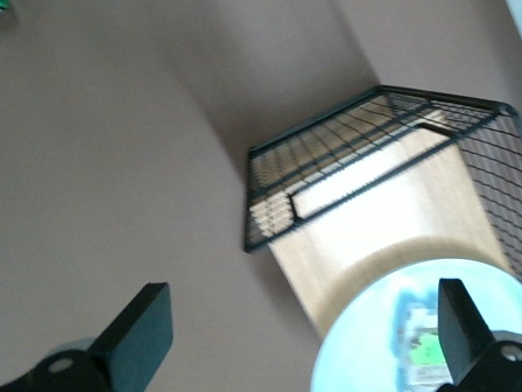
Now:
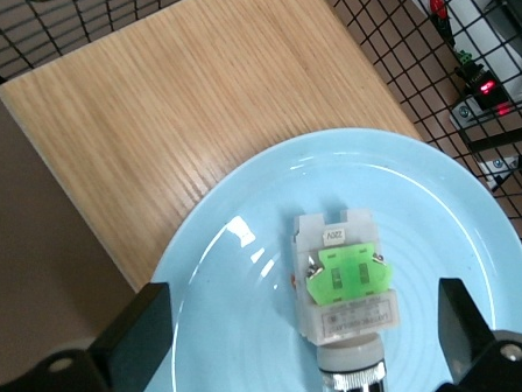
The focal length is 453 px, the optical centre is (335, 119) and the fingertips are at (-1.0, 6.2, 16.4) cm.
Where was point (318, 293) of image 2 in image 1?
[416, 358]
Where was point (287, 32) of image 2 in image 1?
[426, 174]
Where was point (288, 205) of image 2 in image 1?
[406, 289]
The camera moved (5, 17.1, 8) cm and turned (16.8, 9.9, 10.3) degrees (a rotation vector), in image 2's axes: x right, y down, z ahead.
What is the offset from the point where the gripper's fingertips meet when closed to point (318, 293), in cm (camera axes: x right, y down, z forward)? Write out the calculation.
In image 1: (416, 358)
Lens distortion: small
Without the rotation = (416, 358) rotated by (-16.8, -9.9, -10.3) degrees = (409, 538)
Shift in y = 538 - 293 = 245 px
Pixels from centre = 538 - 119 = 419 px
Depth = (focal length × move down - pixels from centre × move ahead) / shift = (453 × 17.1 - 419 × 8) / 245 = (7746.3 - 3352) / 245 = 4394.3 / 245 = 17.9 cm
Right of the camera = (x - centre x) × depth / focal length = (318 - 335) × 17.9 / 453 = -0.7 cm
Down from the camera = (y - centre y) × depth / focal length = (293 - 119) × 17.9 / 453 = 6.9 cm
Offset = (right, down, depth) - fingertips = (-0.7, 6.9, 17.9) - (-1.0, 6.2, 16.4) = (0.3, 0.7, 1.5) cm
Between the fingers? no
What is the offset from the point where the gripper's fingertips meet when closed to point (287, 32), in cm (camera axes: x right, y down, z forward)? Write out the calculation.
In image 1: (426, 174)
Lens distortion: small
Without the rotation = (426, 174) rotated by (-16.8, -9.9, -10.3) degrees = (372, 303)
Shift in y = 303 - 32 = 271 px
Pixels from centre = 303 - 119 = 184 px
Depth = (focal length × move down - pixels from centre × move ahead) / shift = (453 × 17.1 - 184 × 8) / 271 = (7746.3 - 1472) / 271 = 6274.3 / 271 = 23.2 cm
Right of the camera = (x - centre x) × depth / focal length = (287 - 335) × 23.2 / 453 = -2.5 cm
Down from the camera = (y - centre y) × depth / focal length = (32 - 119) × 23.2 / 453 = -4.5 cm
Offset = (right, down, depth) - fingertips = (-2.5, -4.5, 23.2) - (-1.0, 6.2, 16.4) = (-1.5, -10.7, 6.8) cm
Between the fingers? no
